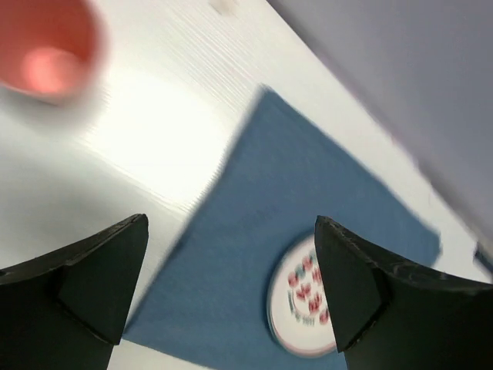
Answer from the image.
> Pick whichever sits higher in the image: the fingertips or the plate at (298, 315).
the fingertips
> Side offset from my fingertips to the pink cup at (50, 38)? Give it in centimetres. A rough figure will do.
left: 19
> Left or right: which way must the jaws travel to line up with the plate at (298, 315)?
right
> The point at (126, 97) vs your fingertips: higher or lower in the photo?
higher
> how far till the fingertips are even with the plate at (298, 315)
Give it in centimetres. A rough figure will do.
6
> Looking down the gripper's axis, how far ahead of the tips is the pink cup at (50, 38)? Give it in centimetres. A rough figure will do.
22
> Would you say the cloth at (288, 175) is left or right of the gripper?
right
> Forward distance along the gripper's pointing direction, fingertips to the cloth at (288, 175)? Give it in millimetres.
210
